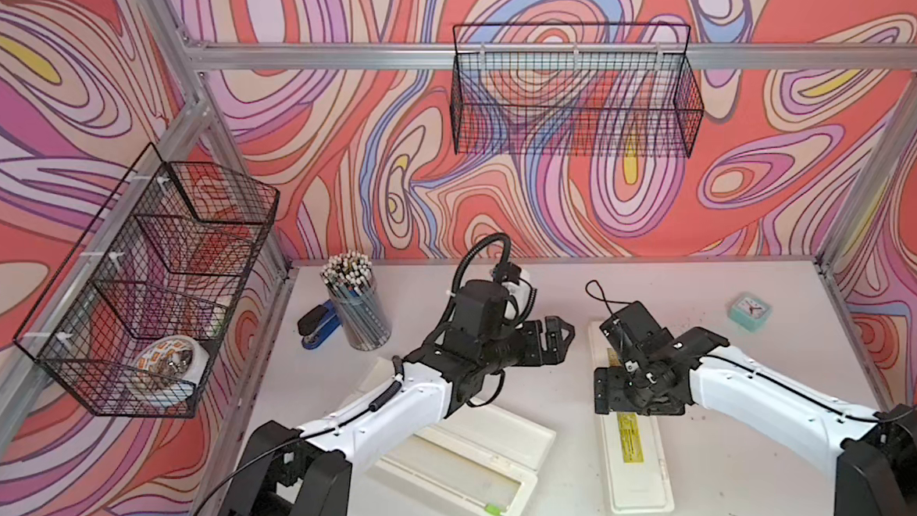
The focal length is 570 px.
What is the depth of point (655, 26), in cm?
90.8
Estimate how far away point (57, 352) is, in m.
0.636
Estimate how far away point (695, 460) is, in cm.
93.0
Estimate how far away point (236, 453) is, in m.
0.962
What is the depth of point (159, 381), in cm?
72.2
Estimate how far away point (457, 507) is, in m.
0.818
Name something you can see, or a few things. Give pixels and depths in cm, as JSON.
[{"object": "cup of pencils", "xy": [350, 277], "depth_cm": 95.3}, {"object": "tape roll in basket", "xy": [171, 357], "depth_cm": 74.3}]
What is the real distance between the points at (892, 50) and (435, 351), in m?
0.862
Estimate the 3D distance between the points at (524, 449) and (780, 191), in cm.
73.0
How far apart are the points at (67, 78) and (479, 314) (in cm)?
57.7
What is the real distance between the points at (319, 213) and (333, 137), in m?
0.181
